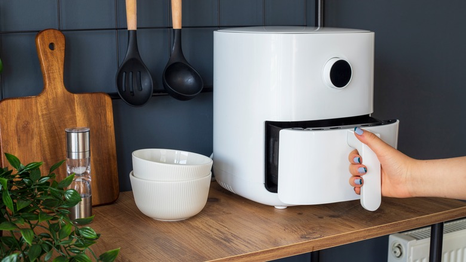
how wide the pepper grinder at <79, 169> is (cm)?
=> I'd estimate 4.3 centimeters.
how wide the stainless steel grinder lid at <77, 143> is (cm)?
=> I'd estimate 5.5 centimeters.
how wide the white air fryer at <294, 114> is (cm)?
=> I'd estimate 29.9 centimeters.
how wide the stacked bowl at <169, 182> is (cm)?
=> I'd estimate 14.3 centimeters.
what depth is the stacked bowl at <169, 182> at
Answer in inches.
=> Looks like 58.5 inches.
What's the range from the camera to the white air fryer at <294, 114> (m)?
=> It's roughly 1.518 meters from the lens.
